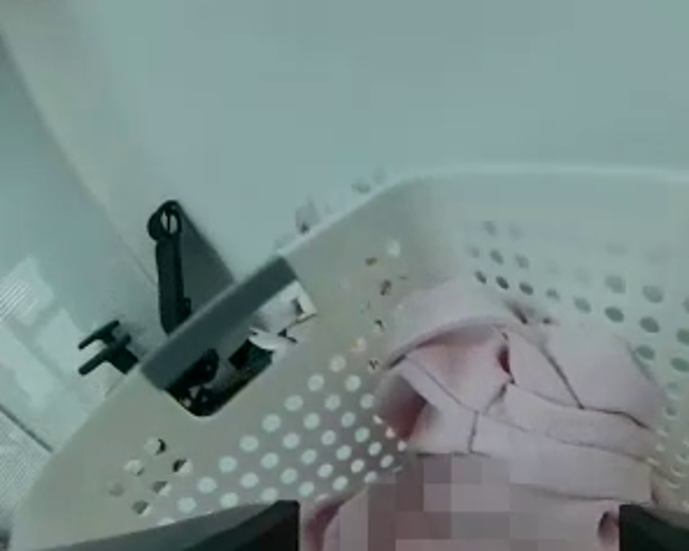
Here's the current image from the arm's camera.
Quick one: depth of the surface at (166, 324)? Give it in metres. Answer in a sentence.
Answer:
I'd estimate 1.83m.
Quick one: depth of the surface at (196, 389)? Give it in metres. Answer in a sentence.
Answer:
I'd estimate 2.10m.
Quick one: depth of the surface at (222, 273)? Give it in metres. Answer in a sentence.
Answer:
I'd estimate 1.91m.
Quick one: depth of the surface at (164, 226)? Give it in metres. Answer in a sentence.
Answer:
I'd estimate 1.70m.
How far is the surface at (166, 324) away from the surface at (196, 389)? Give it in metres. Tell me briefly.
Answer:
About 0.51m.
